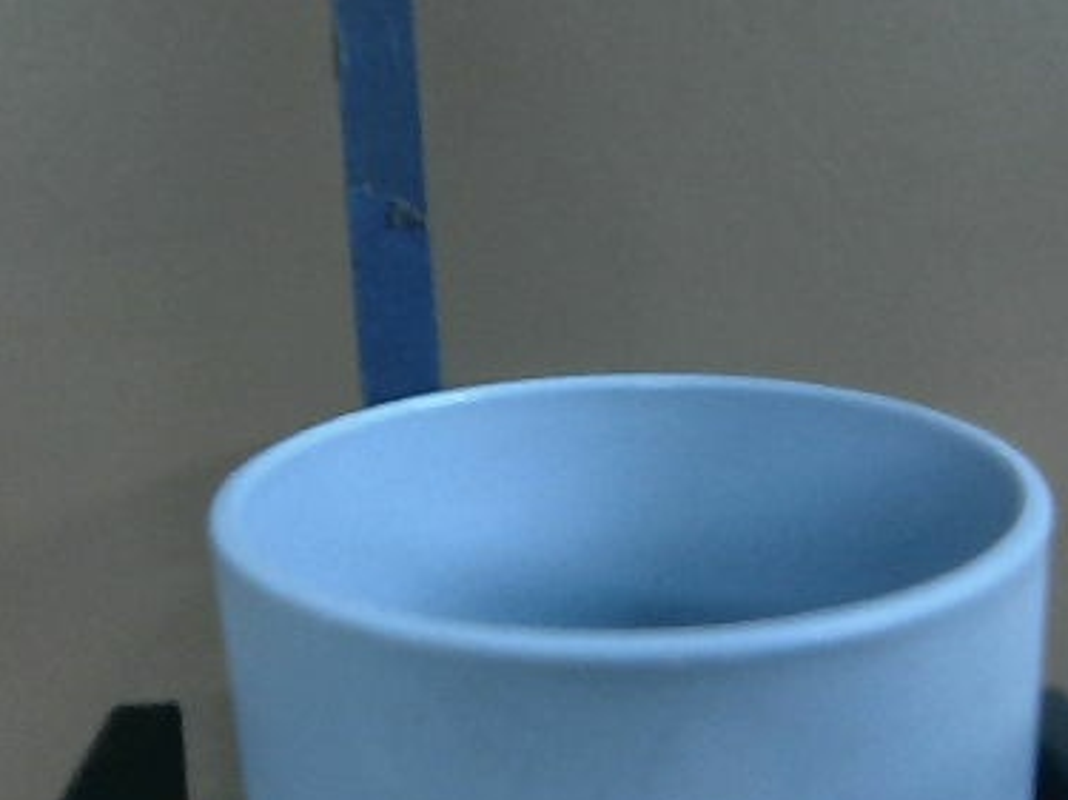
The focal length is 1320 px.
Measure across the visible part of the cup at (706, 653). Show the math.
Actual size ~ 9.2 cm
Edge pixels: (229, 653), (1040, 653)
Size in the image = 1040 - 229 = 811 px
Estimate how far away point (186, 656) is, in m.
0.165
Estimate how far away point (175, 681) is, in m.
0.165
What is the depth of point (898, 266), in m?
0.177
